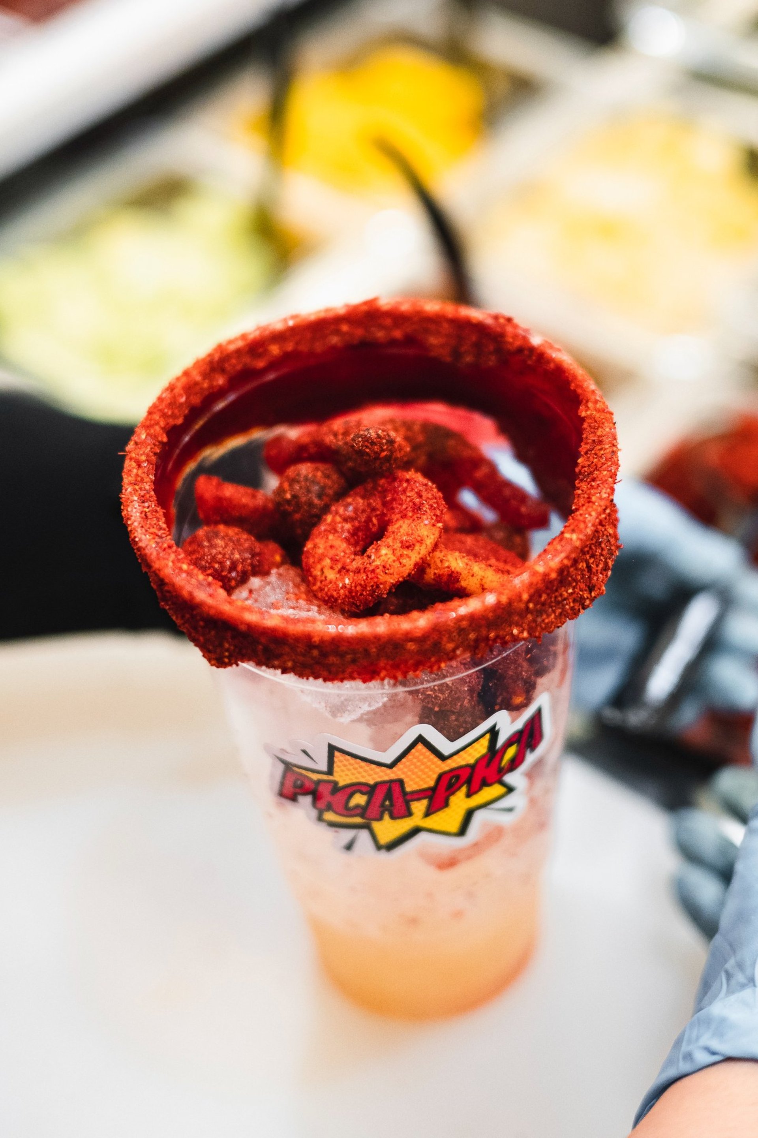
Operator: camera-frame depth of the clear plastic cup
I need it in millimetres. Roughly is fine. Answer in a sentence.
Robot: The clear plastic cup sits about 364 millimetres away.
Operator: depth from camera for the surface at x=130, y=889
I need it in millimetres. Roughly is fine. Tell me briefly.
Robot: About 431 millimetres.
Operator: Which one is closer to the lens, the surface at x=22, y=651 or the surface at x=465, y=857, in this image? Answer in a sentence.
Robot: The surface at x=465, y=857 is nearer.
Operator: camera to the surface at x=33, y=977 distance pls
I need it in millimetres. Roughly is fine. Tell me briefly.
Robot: Estimated at 410 millimetres.
